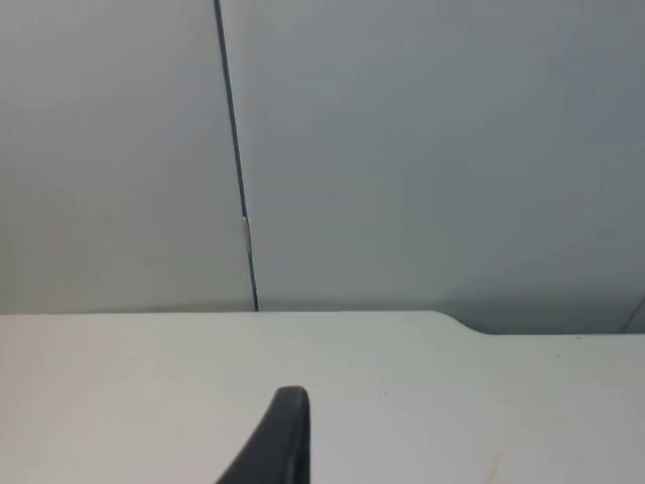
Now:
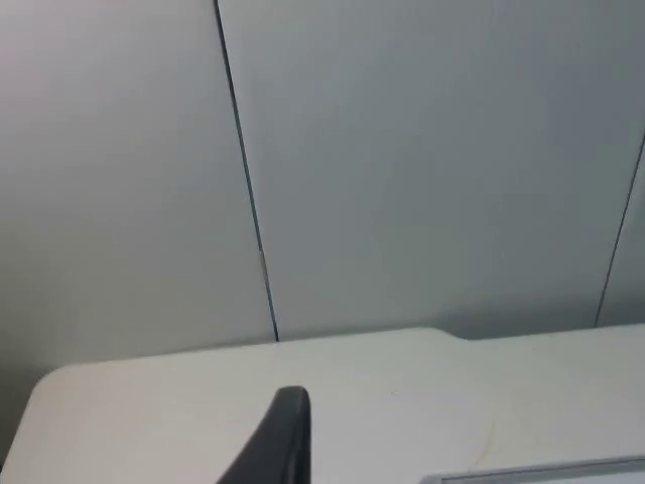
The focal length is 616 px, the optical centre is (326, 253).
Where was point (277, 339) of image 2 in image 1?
[257, 307]
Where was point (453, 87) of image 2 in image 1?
[527, 49]
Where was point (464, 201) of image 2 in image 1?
[507, 186]
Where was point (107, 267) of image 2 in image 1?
[50, 217]
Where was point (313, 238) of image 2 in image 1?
[312, 209]
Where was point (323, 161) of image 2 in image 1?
[335, 124]
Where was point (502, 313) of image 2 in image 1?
[522, 303]
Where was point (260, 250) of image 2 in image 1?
[244, 216]
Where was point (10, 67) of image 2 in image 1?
out of view
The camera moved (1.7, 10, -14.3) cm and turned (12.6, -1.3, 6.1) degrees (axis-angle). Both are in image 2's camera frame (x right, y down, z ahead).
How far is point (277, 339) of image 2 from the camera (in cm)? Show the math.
In image 1: (257, 307)
Lens distortion: small
Without the rotation = (257, 307) rotated by (-12.6, 1.3, -6.1) degrees = (282, 455)
Disparity in y = 455 - 339 = 116 px
Pixels from centre = 455 - 253 = 202 px
Depth = (focal length * move down - pixels from centre * move ahead) / disparity = (616 * 10 - 202 * (-14.3)) / 116 = (6160 - (-2888.6)) / 116 = 9048.6 / 116 = 78.0 cm
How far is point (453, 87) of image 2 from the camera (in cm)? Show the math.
In image 1: (527, 49)
Lens distortion: small
Without the rotation = (527, 49) rotated by (-12.6, 1.3, -6.1) degrees = (517, 170)
Disparity in y = 170 - 87 = 83 px
Pixels from centre = 170 - 253 = -83 px
Depth = (focal length * move down - pixels from centre * move ahead) / disparity = (616 * 10 - (-83) * (-14.3)) / 83 = (6160 - 1186.9) / 83 = 4973.1 / 83 = 59.9 cm
